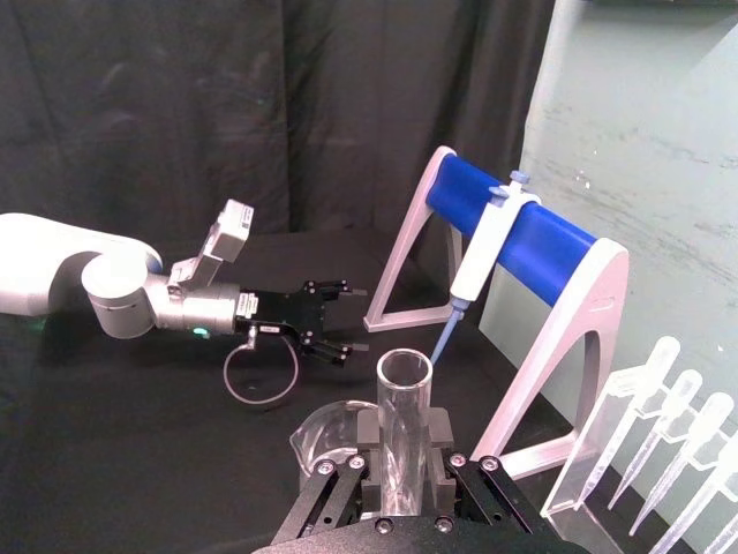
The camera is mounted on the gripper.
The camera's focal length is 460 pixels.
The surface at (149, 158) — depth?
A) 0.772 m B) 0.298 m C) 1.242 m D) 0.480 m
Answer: A)
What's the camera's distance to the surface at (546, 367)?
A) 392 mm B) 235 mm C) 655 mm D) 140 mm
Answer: A)
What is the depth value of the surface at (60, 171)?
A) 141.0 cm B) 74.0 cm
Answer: B)
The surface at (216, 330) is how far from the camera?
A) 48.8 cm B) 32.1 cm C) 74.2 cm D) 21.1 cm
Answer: A)
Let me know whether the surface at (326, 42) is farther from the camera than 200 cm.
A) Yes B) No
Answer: B)
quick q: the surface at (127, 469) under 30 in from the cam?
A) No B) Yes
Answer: B)
